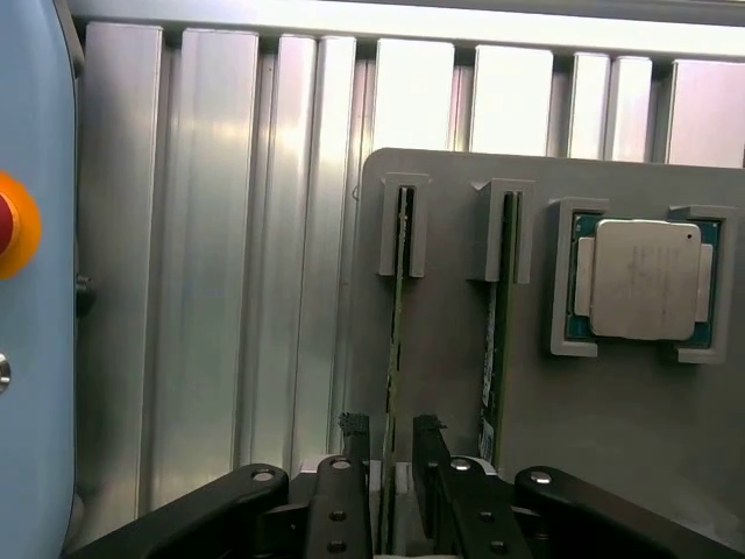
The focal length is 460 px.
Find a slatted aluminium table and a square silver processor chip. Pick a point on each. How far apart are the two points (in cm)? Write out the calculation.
Slatted aluminium table: pixel (234, 234), depth ≈ 18.5 cm
Square silver processor chip: pixel (646, 280), depth ≈ 16.4 cm
Offset in the image plane ≈ 15.6 cm
Depth offset = 18.5 - 16.4 = 2.1 cm
Distance = √(offset in the image plane² + depth offset²) = √(15.6² + 2.1²) = 15.7 cm
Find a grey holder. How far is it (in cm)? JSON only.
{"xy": [453, 383], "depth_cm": 18.0}
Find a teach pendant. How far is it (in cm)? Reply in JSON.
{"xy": [34, 291], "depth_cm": 15.1}
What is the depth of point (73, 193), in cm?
15.6
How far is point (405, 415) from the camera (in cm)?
18.0
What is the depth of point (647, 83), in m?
0.183
